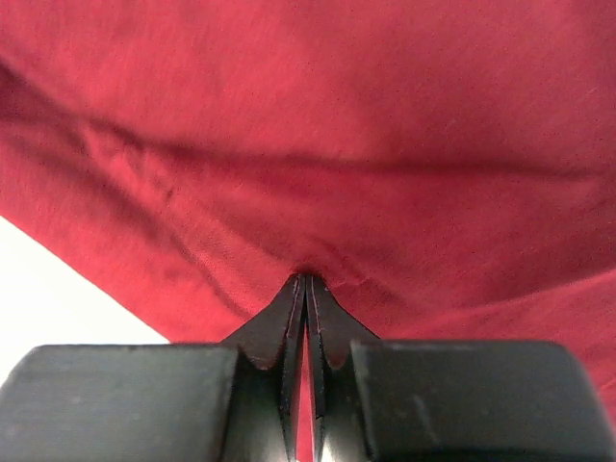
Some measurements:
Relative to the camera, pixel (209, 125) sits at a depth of thirteen centimetres.
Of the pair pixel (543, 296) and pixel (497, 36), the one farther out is pixel (543, 296).
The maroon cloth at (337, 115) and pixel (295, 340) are seven centimetres apart.
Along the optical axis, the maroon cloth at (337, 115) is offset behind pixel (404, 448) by nine centimetres.
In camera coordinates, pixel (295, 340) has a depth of nine centimetres.
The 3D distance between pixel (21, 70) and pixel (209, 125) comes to seven centimetres.
